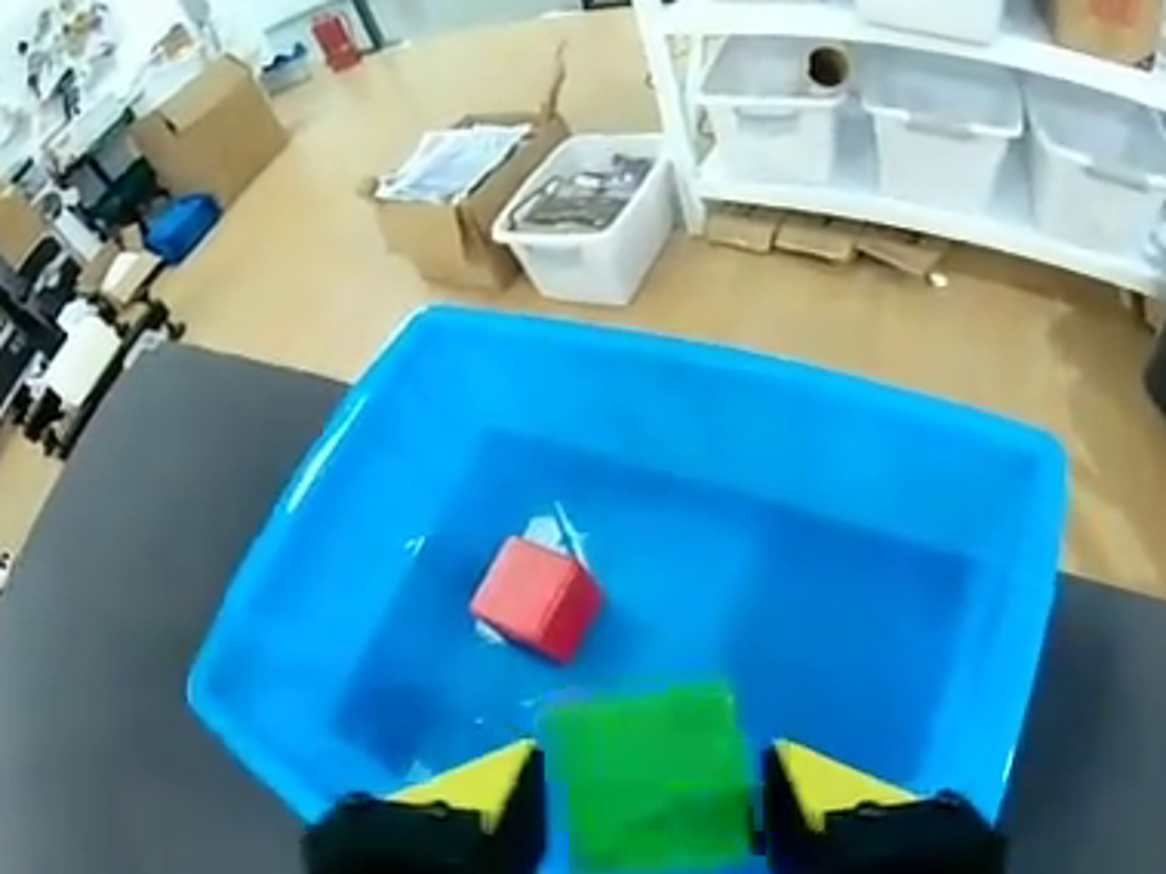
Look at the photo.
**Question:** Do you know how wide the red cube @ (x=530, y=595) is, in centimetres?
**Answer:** 4.0 centimetres

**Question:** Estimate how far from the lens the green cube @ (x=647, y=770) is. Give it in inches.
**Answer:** 3.8 inches

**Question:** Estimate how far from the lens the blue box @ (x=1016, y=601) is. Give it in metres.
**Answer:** 0.132 metres

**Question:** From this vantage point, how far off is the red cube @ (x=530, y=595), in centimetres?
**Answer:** 19.9 centimetres

